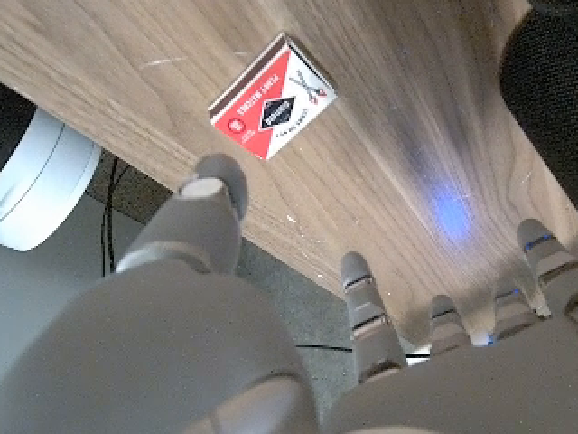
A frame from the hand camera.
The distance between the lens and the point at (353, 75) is 0.216 m.
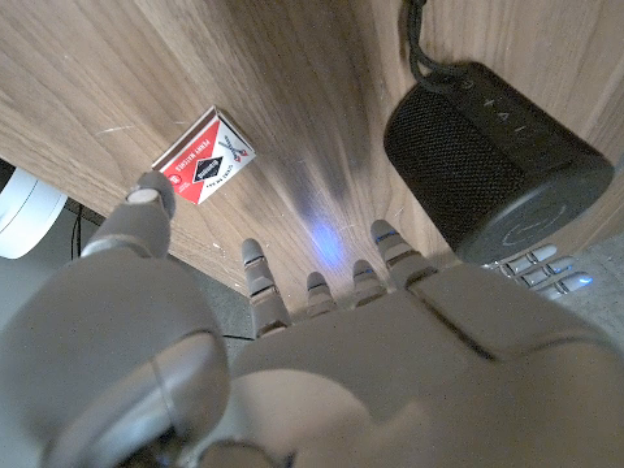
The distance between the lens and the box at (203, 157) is 0.164 m.
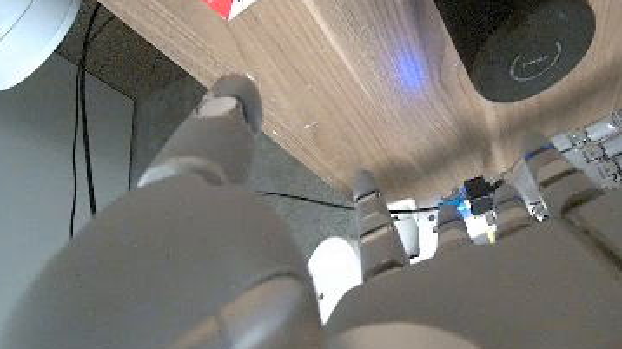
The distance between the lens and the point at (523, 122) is 0.452 m.
